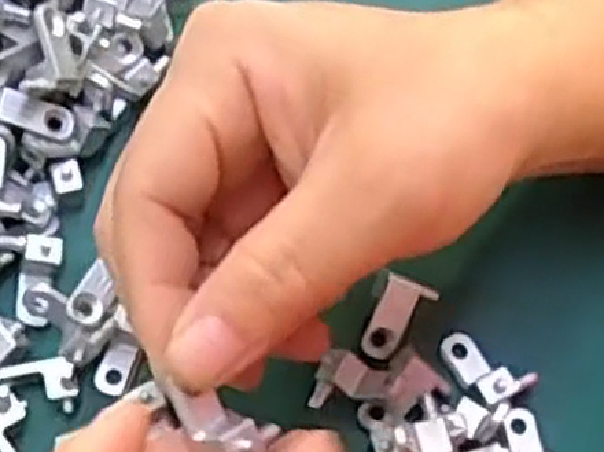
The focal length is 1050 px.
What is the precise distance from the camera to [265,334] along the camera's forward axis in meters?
0.21

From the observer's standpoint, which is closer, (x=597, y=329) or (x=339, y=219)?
(x=339, y=219)

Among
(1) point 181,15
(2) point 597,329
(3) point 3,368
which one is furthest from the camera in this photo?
(1) point 181,15

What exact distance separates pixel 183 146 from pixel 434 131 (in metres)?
0.05

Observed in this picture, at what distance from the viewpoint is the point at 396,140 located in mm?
213

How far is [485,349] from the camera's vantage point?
0.29 m

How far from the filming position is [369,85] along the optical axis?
0.22 m

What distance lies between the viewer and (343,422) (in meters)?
0.28

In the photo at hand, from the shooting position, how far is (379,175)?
8.25 inches

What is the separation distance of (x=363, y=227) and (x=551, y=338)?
0.10 meters

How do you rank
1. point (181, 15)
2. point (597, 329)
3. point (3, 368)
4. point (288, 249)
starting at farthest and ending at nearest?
point (181, 15) → point (597, 329) → point (3, 368) → point (288, 249)

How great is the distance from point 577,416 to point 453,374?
0.113ft

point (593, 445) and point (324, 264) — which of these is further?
point (593, 445)

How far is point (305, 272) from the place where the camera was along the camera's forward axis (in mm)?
206

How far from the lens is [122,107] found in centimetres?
30.7

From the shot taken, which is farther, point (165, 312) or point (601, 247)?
point (601, 247)

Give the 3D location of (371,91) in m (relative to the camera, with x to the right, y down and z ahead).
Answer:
(0.014, -0.027, 0.216)

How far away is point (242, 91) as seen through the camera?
0.710 feet

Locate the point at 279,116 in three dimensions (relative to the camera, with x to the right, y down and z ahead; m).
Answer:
(-0.005, -0.023, 0.218)

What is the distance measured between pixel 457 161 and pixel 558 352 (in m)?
0.10

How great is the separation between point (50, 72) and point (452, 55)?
0.12 metres

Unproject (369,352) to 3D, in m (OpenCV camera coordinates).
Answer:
(0.018, 0.034, 0.286)

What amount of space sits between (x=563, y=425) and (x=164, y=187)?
0.437 feet
